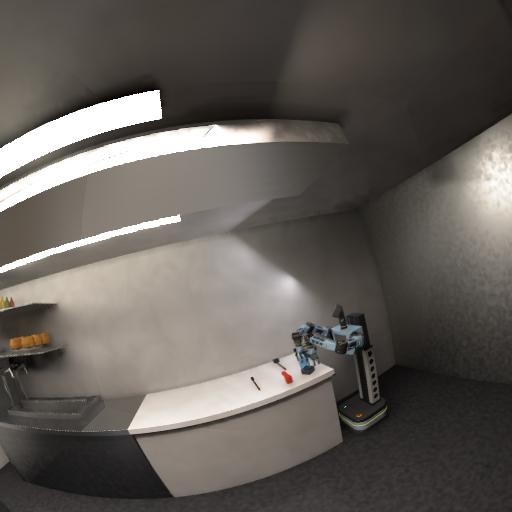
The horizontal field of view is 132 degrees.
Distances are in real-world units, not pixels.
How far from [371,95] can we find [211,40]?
714mm

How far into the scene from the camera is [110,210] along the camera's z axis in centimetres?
89.2

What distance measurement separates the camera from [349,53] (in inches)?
18.94

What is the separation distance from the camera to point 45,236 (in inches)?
32.27

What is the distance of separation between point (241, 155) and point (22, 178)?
3.112 ft

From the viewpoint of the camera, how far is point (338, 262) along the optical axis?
265.2 centimetres

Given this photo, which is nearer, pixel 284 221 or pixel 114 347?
pixel 114 347

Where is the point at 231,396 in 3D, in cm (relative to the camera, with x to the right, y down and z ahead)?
(-20.2, 116.1, 158.2)

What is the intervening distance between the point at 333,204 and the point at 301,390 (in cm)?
193.9

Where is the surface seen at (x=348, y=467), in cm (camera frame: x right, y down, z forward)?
(78.2, 178.7, 115.5)

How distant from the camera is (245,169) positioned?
0.944 metres

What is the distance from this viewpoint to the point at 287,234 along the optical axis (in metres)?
2.551

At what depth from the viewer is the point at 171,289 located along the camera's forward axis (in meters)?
2.127

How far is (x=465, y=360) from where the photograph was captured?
1480 millimetres

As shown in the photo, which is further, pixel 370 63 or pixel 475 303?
pixel 475 303

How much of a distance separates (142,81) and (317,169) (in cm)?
93.9

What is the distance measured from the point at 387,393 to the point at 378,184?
8.017 ft

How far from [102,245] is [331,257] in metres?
2.480

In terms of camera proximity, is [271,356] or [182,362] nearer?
[182,362]

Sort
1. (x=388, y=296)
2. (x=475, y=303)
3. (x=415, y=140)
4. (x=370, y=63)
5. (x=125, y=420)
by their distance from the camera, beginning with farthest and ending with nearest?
1. (x=388, y=296)
2. (x=475, y=303)
3. (x=125, y=420)
4. (x=415, y=140)
5. (x=370, y=63)

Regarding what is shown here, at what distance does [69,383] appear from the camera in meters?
1.591

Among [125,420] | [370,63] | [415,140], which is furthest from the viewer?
[125,420]

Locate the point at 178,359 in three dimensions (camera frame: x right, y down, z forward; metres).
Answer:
(-0.787, 1.051, 2.002)
